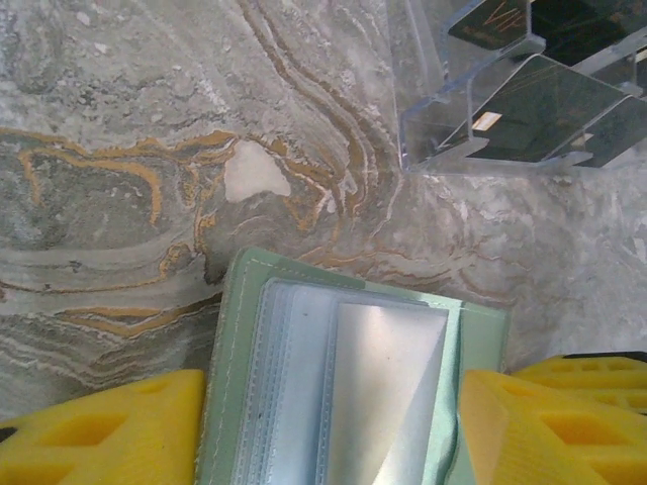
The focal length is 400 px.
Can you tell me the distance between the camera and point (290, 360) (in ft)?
0.309

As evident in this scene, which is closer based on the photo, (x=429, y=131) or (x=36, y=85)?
(x=36, y=85)

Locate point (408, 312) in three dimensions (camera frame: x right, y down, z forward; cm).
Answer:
(2.3, 2.0, 11.4)

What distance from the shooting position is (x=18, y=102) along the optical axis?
0.084 metres

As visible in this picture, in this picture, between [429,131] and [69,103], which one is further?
[429,131]

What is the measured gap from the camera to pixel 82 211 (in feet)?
0.296

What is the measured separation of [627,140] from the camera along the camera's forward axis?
0.746 feet

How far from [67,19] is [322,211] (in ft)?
0.271

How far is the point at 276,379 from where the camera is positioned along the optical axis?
0.093 m

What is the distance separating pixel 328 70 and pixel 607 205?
0.858ft

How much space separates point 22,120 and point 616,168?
36.7 centimetres

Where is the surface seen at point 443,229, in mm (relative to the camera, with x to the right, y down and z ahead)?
(49, -6, 171)

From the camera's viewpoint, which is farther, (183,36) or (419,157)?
(419,157)

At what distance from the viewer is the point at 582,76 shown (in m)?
0.145

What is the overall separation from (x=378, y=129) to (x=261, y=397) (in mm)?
103

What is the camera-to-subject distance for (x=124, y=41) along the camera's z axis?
97mm

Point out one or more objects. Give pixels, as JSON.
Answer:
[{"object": "clear acrylic rack", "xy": [435, 132]}]

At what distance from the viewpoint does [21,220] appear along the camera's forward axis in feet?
0.273
